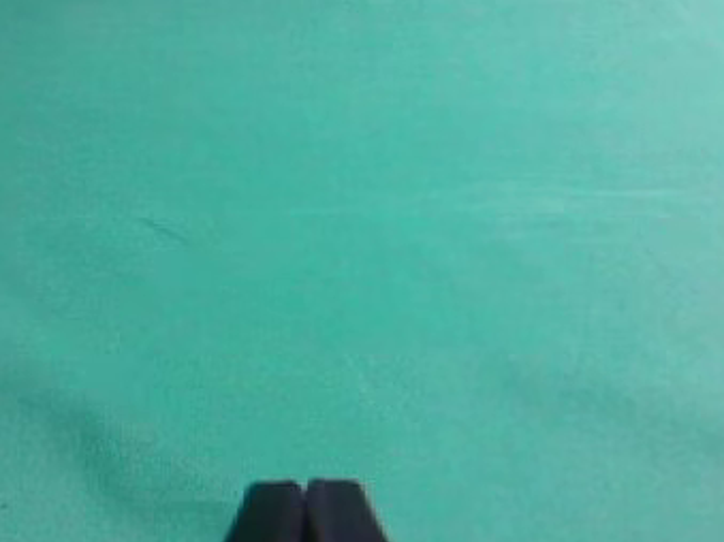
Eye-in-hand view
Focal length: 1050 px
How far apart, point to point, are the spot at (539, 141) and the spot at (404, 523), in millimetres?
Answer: 176
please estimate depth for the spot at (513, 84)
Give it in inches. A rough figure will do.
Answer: 17
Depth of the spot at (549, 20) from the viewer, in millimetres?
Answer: 464
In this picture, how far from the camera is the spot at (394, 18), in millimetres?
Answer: 458
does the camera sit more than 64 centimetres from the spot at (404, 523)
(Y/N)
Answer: N
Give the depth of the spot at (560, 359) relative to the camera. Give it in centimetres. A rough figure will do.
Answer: 32
